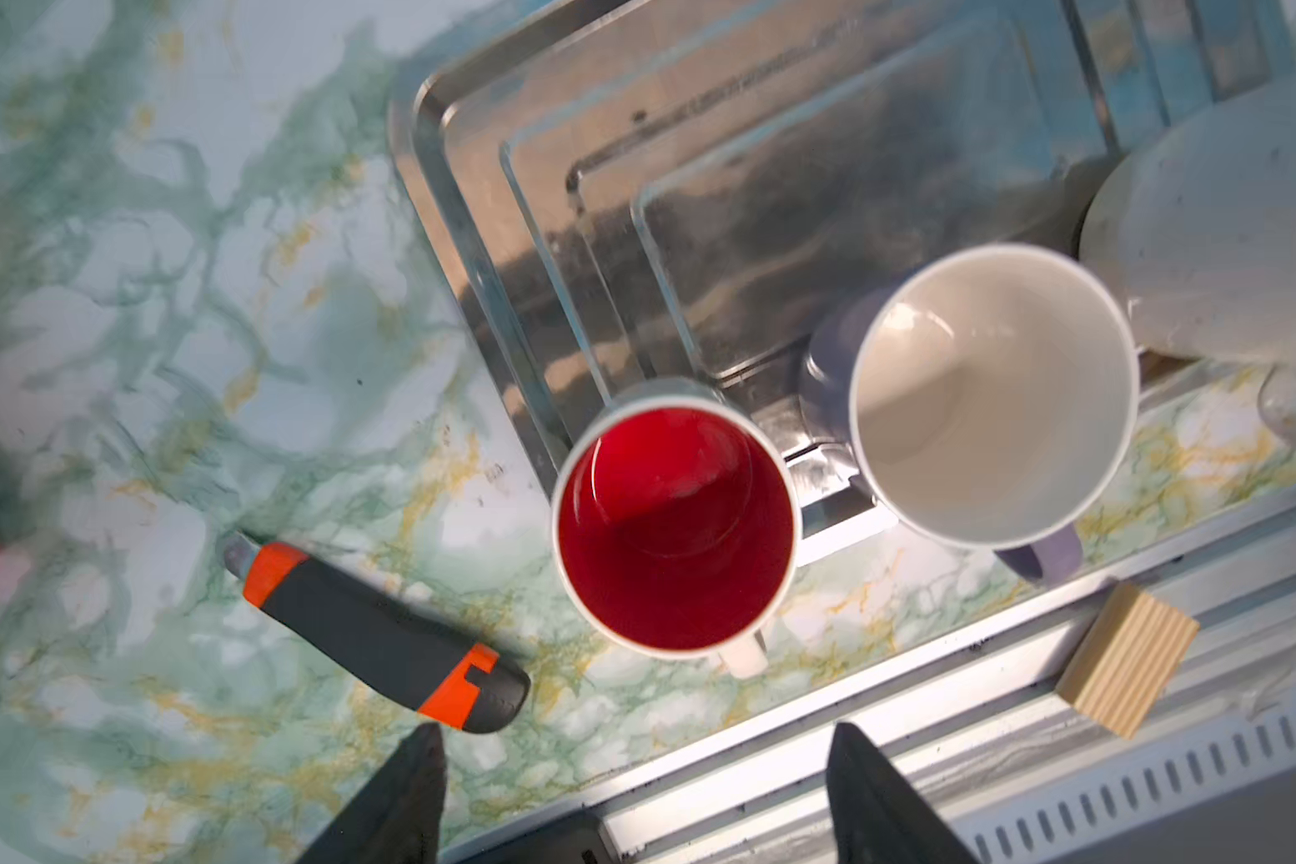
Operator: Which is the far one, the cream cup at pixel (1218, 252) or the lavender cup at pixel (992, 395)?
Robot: the lavender cup
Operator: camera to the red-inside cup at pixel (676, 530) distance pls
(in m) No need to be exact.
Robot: roughly 0.27 m
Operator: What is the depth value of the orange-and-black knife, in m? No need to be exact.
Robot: roughly 0.27 m
